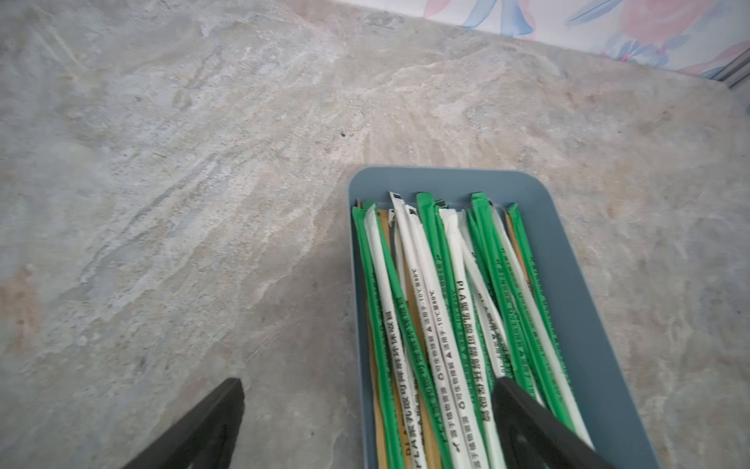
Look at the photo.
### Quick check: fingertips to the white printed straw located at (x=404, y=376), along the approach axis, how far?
5.9 centimetres.

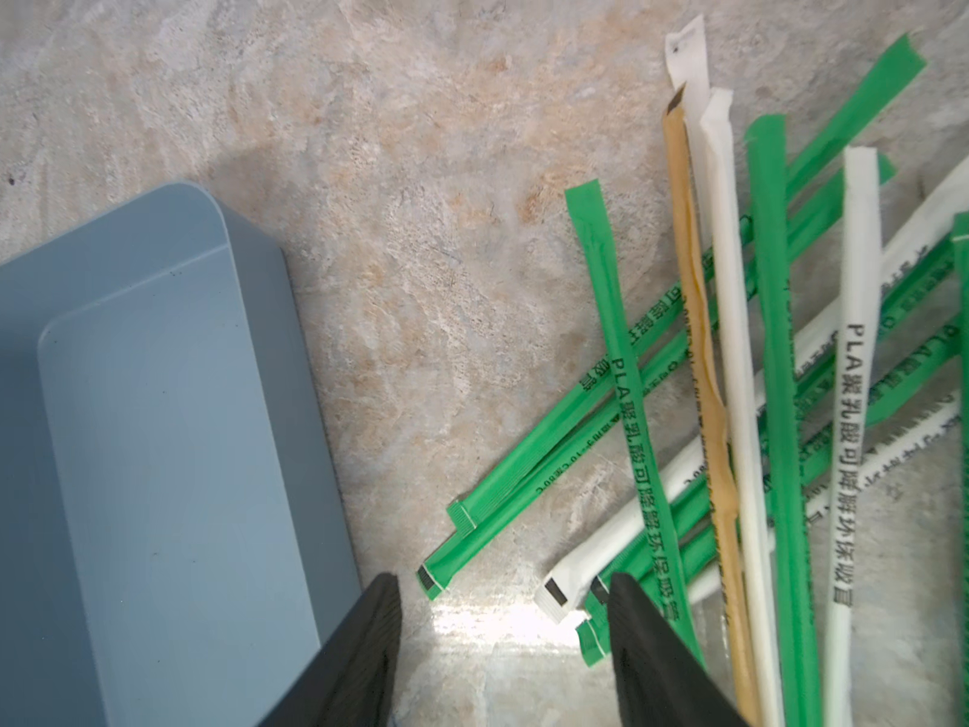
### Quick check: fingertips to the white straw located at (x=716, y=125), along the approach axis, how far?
10.7 centimetres.

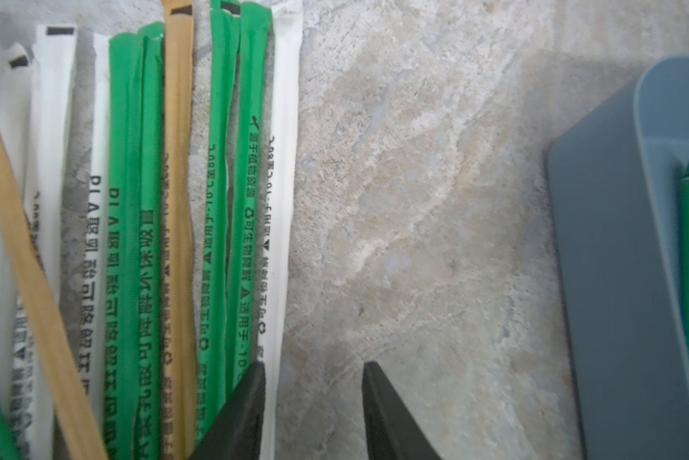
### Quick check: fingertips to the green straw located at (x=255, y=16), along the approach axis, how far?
9.4 centimetres.

